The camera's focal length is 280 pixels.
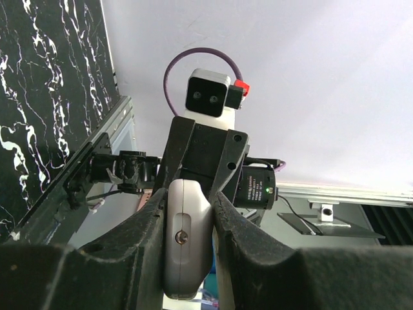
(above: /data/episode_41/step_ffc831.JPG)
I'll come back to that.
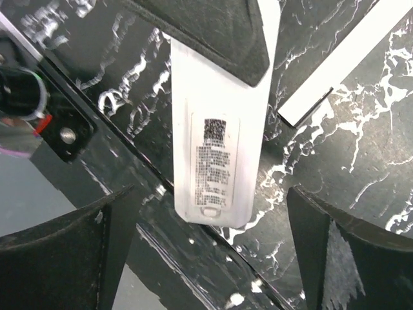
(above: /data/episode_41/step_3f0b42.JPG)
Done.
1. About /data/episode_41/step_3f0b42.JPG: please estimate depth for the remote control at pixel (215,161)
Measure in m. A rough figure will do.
0.15 metres
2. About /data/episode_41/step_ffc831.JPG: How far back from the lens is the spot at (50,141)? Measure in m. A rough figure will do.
0.45 metres
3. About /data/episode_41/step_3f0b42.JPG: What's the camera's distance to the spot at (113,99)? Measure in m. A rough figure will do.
0.36 metres
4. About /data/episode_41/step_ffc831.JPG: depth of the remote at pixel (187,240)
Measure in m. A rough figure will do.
0.11 metres
